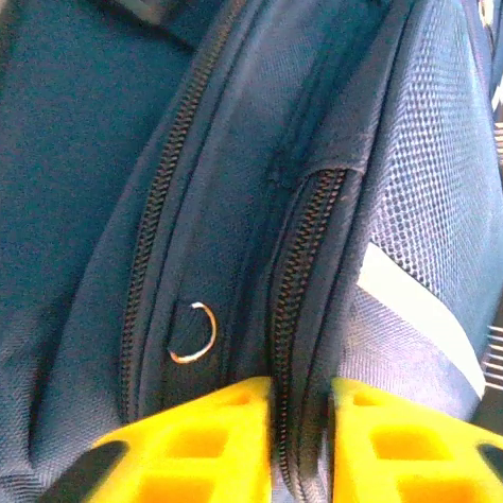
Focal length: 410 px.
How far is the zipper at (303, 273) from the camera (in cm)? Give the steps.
Actual size ≈ 5.6 cm
Opposite edges: (277, 444), (320, 171)
Apparent size = √((320 - 277)² + (444 - 171)²) = 276 px
Depth = focal length × actual size / apparent size = 410 × 5.6 / 276 = 8.3 cm
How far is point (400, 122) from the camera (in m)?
0.089
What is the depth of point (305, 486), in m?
0.080
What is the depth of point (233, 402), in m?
0.078
